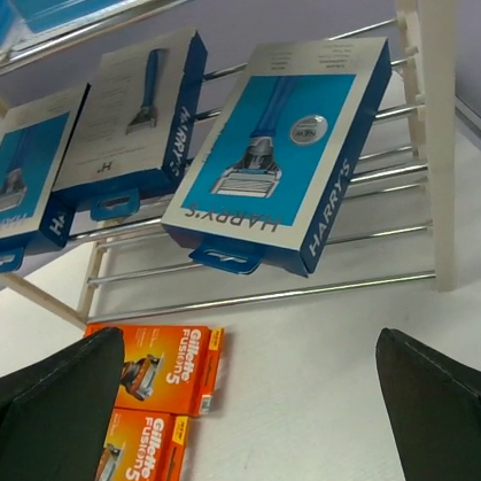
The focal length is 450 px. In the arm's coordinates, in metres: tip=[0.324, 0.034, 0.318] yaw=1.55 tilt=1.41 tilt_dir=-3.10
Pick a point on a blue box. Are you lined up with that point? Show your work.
Blue box: pixel (14, 218)
Spot straight below the gripper: (382, 461)
Error right in the picture ~ -0.258 m
Error up in the picture ~ 0.185 m
Picture right, in the arm's axes = (cos(yaw), sin(yaw)) = (cos(1.55), sin(1.55)) = (0.021, 1.000)
Picture up, in the arm's axes = (-sin(yaw), cos(yaw)) = (-1.000, 0.021)
Move = error right * picture right + error up * picture up = -0.258 * (0.021, 1.000) + 0.185 * (-1.000, 0.021) = (-0.190, -0.254) m
New position = tip + move = (0.324, 0.034) + (-0.190, -0.254) = (0.134, -0.220) m
Length of the move = sqrt((-0.190)**2 + (-0.254)**2) = 0.317 m
Lined up (within 0.02 m)? 0.317 >= 0.02, so no
